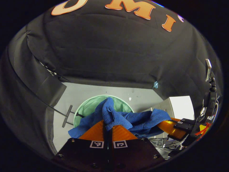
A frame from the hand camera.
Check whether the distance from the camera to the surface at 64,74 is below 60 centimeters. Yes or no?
No.

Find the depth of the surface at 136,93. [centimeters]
About 110.4 centimeters.

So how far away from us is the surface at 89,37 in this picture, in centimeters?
About 44.0 centimeters.

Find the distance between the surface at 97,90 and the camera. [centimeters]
About 102.0 centimeters.

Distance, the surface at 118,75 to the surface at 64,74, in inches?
About 26.2 inches.

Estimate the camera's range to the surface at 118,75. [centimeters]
About 86.9 centimeters.

